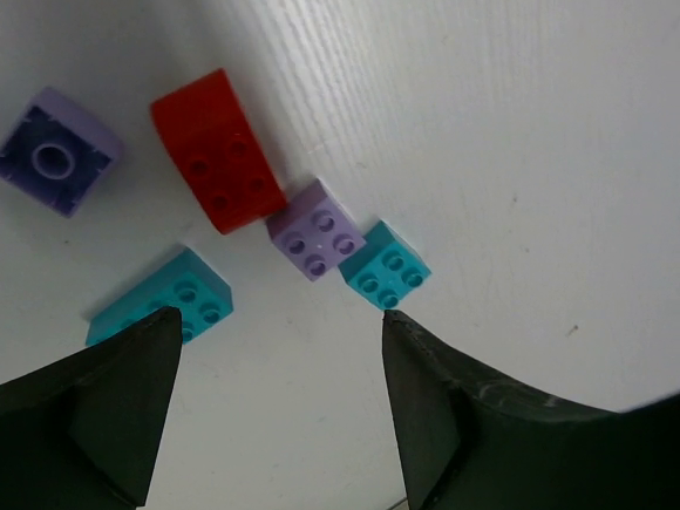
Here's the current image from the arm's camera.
<question>After img = np.flipud(img), which side of the small cyan brick at pixel (385, 264) is the overturned purple brick at pixel (53, 151) on, right or left?</question>
<answer>left</answer>
<question>Which side of centre would the red brick at pixel (217, 151) appear on in a copy of this photo wrongly mirrored left-to-right once, left or right?</question>
<answer>right</answer>
<question>If a perception system reported the overturned purple brick at pixel (53, 151)'s side relative to the gripper in the camera view with left and right swapped by a bug, which side would it report, right or left?</question>
<answer>right</answer>
<question>When handing tools across in bottom-to-top image order, which of the light purple brick at pixel (317, 230) or the overturned purple brick at pixel (53, 151) passes over last?</question>
<answer>the overturned purple brick</answer>
<question>To set a sponge in the same half of the image as the red brick at pixel (217, 151), should the robot put it in the right or left half?</question>
<answer>left</answer>
<question>If the gripper must move away from the small cyan brick at pixel (385, 264), should it shift right or left in this view?</question>
<answer>left</answer>
